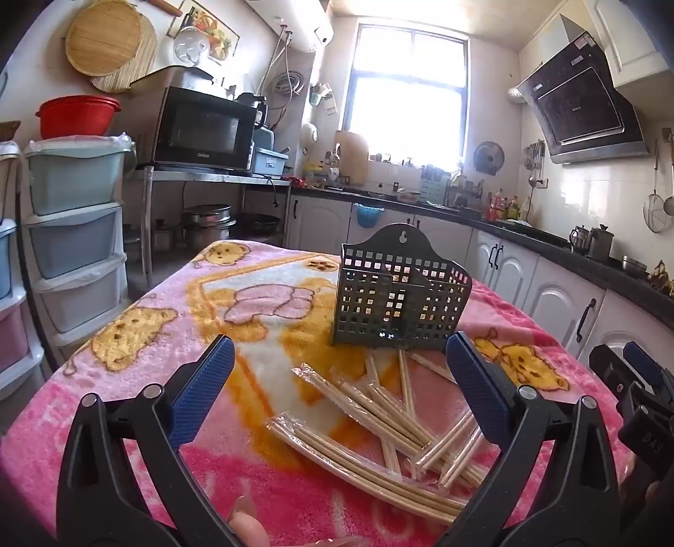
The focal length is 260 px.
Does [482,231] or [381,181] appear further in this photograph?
[381,181]

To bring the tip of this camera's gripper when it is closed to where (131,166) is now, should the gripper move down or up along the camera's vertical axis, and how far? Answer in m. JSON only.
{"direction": "up", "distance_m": 0.336}

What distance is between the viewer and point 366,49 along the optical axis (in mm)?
1880

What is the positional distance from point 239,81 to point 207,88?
845mm

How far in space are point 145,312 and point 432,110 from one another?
2.501 meters

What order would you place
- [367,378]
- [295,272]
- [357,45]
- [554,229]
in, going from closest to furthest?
1. [367,378]
2. [295,272]
3. [554,229]
4. [357,45]

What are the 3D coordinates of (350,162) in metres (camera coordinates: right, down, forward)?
(0.120, -0.892, 2.066)

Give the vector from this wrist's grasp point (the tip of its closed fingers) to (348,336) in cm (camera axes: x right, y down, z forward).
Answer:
(1.6, 5.4, 20.3)

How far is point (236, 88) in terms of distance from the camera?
4.263 ft

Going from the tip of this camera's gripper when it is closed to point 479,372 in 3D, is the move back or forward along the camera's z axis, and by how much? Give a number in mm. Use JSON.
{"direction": "back", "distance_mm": 53}

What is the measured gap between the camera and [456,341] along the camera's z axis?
9.9 cm

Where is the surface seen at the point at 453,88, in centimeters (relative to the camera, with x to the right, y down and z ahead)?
(110.7, -169.7, 183.0)

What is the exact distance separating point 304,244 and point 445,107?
1.794m

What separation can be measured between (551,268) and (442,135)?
5.859ft

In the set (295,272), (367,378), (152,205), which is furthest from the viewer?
(152,205)

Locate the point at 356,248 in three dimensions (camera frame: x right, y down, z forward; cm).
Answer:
(2.9, -2.9, 36.8)

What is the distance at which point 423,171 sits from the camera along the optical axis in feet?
6.560

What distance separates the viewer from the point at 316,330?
1.190 ft

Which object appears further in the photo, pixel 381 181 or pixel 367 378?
pixel 381 181

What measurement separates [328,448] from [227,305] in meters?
0.282

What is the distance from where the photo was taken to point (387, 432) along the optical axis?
19.2 centimetres

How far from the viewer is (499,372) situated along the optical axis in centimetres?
7.3

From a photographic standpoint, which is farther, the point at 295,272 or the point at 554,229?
the point at 554,229

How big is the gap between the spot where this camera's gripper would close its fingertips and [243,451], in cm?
13.6

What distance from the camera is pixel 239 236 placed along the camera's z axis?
136.8cm

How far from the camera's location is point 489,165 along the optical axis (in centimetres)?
182.2

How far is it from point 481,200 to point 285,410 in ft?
7.123
